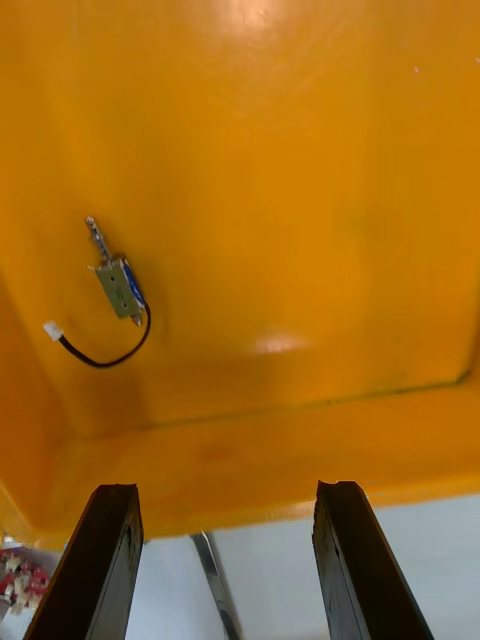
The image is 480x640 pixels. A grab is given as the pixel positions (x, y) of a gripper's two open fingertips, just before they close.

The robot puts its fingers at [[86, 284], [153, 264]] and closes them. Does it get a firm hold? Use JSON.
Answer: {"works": true}

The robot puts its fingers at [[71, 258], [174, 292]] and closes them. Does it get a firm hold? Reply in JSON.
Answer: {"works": true}

